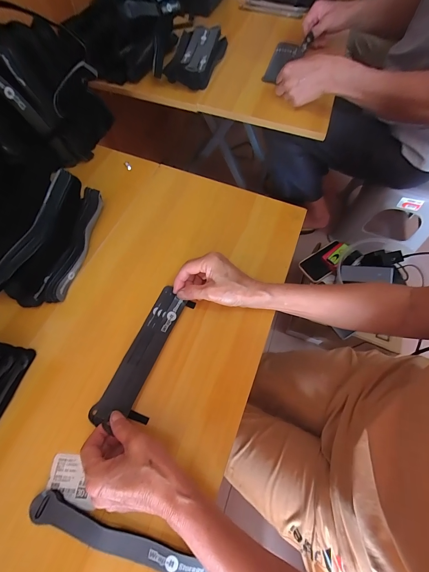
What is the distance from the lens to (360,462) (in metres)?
0.319

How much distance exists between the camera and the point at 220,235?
47.2cm

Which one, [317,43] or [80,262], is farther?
[317,43]

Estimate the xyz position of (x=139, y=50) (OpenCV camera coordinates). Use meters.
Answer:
(-0.163, -0.514, 0.577)

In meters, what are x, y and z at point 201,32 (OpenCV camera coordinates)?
(-0.032, -0.607, 0.635)

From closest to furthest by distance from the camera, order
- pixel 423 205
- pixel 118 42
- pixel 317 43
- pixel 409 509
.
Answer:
pixel 409 509 → pixel 118 42 → pixel 317 43 → pixel 423 205

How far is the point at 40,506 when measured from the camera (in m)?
0.275

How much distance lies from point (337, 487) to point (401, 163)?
76.3 cm

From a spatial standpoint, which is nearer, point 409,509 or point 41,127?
point 409,509

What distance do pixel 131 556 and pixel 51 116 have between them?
0.585 m

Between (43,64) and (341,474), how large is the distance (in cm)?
70.8

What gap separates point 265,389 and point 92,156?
568mm

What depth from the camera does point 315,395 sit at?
467 mm

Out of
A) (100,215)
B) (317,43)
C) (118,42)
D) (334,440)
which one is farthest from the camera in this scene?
(317,43)

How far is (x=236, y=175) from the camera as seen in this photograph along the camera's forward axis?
0.986 metres

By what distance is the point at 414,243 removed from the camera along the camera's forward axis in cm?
89.8

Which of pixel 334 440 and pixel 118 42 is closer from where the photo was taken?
pixel 334 440

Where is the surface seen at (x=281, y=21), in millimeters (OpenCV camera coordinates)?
(209, -825, 826)

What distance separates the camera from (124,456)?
26.3 cm

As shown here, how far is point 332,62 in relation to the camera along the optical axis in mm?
518

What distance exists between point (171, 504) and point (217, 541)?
0.160 ft

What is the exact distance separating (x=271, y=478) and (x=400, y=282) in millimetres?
589

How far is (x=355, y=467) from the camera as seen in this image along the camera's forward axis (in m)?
0.321
